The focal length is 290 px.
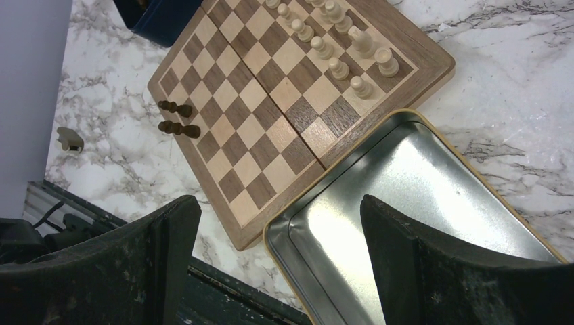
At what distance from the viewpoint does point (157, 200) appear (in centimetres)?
44.9

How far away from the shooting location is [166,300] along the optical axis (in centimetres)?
11.0

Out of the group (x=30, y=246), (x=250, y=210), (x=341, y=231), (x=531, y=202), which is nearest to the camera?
(x=531, y=202)

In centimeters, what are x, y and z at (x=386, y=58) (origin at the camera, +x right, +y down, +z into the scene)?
(7.9, -8.6, 23.7)

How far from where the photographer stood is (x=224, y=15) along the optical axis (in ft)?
1.20

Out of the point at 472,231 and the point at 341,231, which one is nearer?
the point at 472,231

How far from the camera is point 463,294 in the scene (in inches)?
2.41

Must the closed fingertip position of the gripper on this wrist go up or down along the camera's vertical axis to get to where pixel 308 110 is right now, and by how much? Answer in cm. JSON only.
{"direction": "up", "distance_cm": 7.4}

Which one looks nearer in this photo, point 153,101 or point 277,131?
point 277,131

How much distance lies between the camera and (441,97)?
0.867 ft

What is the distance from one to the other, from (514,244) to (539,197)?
41 mm

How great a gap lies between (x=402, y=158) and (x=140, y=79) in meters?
0.43

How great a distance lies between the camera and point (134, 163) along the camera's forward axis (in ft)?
1.58

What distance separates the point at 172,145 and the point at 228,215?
0.16m

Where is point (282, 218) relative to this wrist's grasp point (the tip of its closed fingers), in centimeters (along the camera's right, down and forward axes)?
(-0.1, 3.6, 14.8)

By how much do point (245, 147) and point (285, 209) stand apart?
0.323ft

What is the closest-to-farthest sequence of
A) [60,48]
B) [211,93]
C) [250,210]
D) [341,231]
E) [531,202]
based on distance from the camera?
1. [531,202]
2. [341,231]
3. [250,210]
4. [211,93]
5. [60,48]

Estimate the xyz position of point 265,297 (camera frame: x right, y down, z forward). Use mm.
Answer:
(-27, 158, 348)

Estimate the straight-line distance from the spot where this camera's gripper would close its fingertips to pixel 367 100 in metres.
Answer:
0.17

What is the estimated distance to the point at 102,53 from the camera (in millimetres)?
549

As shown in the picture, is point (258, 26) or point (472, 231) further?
point (258, 26)

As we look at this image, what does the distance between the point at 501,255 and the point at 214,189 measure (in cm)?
32.1

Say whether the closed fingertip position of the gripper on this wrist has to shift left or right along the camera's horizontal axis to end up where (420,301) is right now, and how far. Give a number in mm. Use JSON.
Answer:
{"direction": "right", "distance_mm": 42}

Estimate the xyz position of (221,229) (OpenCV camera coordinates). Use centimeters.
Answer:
(-8.8, 8.5, 38.3)

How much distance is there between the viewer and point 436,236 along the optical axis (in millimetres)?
90

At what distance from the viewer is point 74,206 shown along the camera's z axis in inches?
22.25

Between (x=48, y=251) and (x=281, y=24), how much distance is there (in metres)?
0.47
